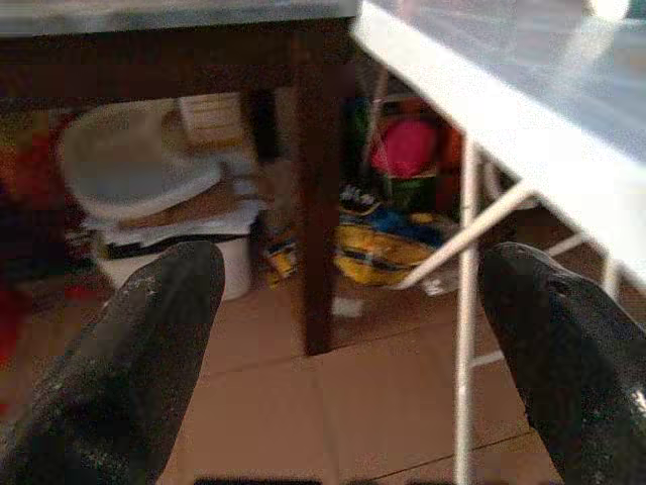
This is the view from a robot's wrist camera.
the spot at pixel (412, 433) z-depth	0.827 m.
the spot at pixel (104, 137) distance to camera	0.884 m.
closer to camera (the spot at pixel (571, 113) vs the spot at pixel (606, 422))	The spot at pixel (606, 422).
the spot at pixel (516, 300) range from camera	0.085 m.
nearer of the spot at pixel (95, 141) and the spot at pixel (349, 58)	The spot at pixel (349, 58).
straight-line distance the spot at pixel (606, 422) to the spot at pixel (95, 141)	1.014 m.
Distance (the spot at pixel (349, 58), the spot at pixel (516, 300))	0.443 m.
